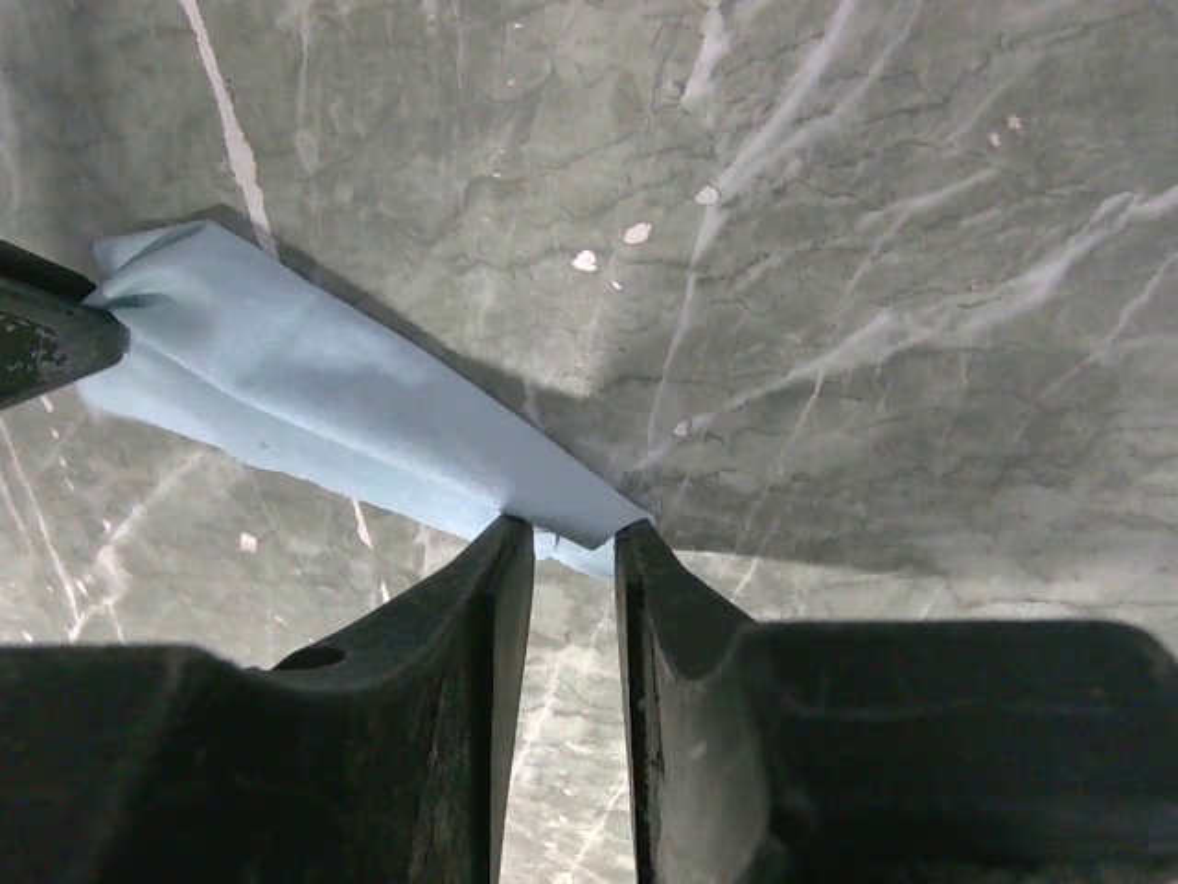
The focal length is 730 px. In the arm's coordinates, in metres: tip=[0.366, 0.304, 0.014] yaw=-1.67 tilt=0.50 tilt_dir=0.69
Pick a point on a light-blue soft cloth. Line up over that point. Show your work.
Light-blue soft cloth: pixel (247, 360)
Spot straight below the gripper: (587, 518)
Error right in the image ≈ -0.073 m
Error up in the image ≈ 0.027 m
Image right, in the arm's axes = (cos(yaw), sin(yaw)) = (cos(-1.67), sin(-1.67)) = (-0.099, -0.995)
Image up, in the arm's axes = (-sin(yaw), cos(yaw)) = (0.995, -0.099)
Move = error right × image right + error up × image up = -0.073 × (-0.099, -0.995) + 0.027 × (0.995, -0.099) = (0.034, 0.070) m
Target = tip + move = (0.366, 0.304) + (0.034, 0.070) = (0.400, 0.374) m
Length of the move = √(0.034² + 0.070²) = 0.078 m
Lined up to begin with (within 0.02 m)? 0.078 ≥ 0.02, so no
